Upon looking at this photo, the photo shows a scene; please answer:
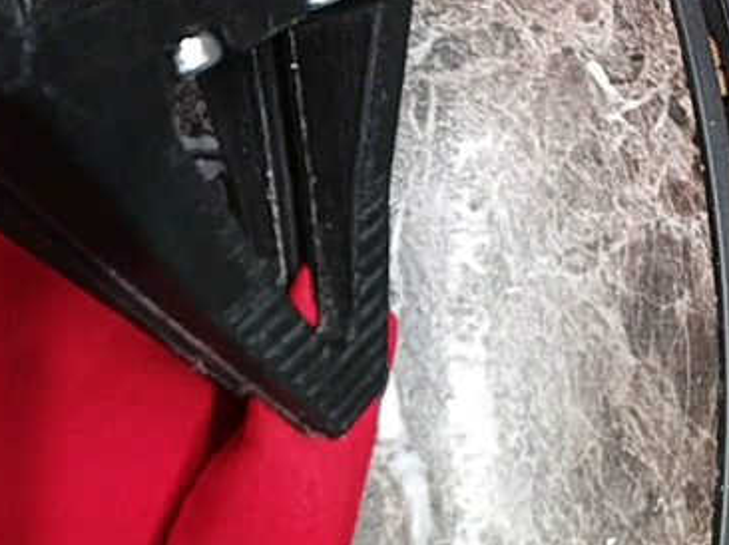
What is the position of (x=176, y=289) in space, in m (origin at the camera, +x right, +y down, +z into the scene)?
(-0.020, 0.002, 0.070)

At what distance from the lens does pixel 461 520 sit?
122 millimetres

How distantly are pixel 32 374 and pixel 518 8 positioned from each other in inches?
5.11

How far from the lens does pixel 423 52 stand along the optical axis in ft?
0.467

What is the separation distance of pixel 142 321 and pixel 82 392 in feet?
0.099

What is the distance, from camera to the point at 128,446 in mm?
106

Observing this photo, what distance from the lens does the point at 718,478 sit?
0.441 feet

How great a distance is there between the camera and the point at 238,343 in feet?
0.262

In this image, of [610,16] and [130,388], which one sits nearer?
[130,388]

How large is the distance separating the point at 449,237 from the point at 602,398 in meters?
0.045

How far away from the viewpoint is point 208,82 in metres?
0.099

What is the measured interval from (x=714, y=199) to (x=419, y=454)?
0.093 m

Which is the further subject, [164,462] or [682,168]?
[682,168]

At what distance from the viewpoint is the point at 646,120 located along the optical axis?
0.150m

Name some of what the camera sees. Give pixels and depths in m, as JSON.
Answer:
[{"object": "tabletop", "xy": [518, 231], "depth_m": 0.137}]

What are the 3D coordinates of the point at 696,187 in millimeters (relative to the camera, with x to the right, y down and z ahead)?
(78, -20, 148)

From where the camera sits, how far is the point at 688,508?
0.432 feet

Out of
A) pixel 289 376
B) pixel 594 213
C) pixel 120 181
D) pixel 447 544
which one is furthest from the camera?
pixel 594 213
